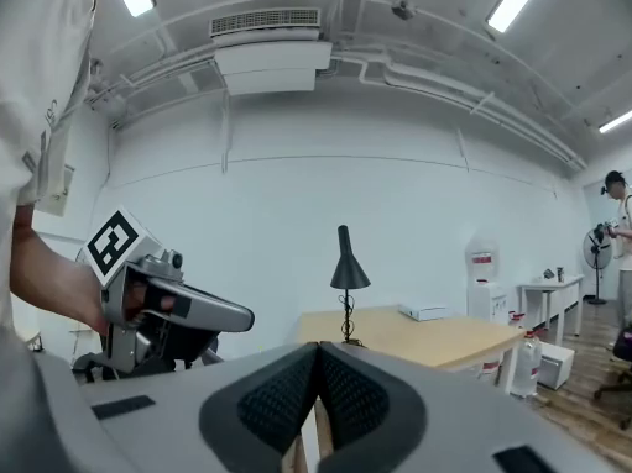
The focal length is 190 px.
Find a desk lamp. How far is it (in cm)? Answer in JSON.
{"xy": [350, 277], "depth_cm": 62.8}
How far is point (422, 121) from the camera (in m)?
1.794
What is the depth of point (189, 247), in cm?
146.6
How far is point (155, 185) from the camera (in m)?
1.490
